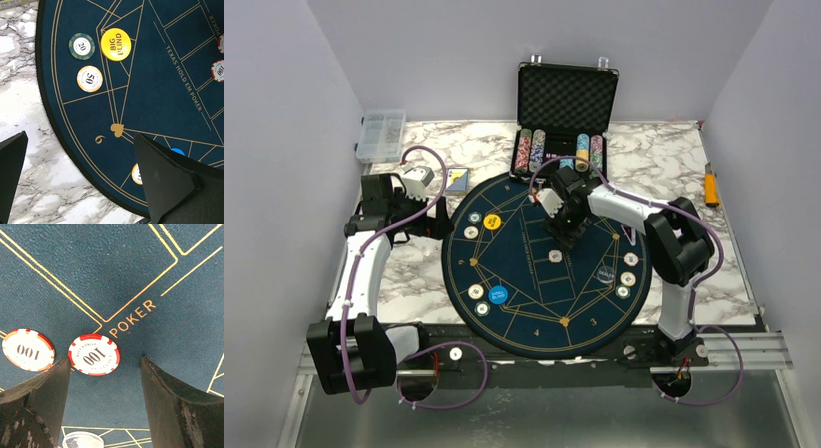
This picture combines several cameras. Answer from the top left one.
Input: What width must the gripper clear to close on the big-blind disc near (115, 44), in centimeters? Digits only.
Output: 5.0
